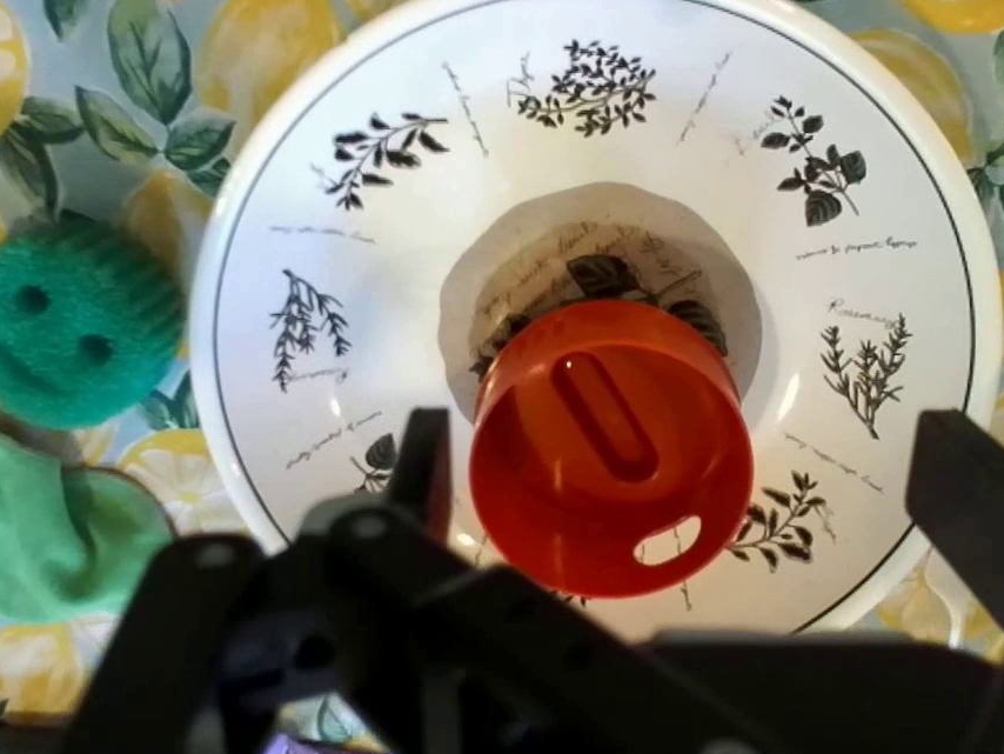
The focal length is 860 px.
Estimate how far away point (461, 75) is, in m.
0.350
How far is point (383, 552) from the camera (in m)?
0.110
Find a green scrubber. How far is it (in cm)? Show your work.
Pixel: (65, 305)
Edge pixels: (13, 236), (122, 408)
Apparent size = sqrt((122 - 13)**2 + (408 - 236)**2) = 204 px
Real size ~ 9.0 cm
Distance from the camera = focal length * real size / apparent size = 860 * 9.0 / 204 = 37.9 cm
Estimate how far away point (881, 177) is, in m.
0.339
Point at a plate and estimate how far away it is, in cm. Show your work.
Pixel: (597, 128)
Edge pixels: (221, 192), (995, 387)
Apparent size = sqrt((995 - 221)**2 + (387 - 192)**2) = 798 px
Real size ~ 31.3 cm
Distance from the camera = focal length * real size / apparent size = 860 * 31.3 / 798 = 33.7 cm
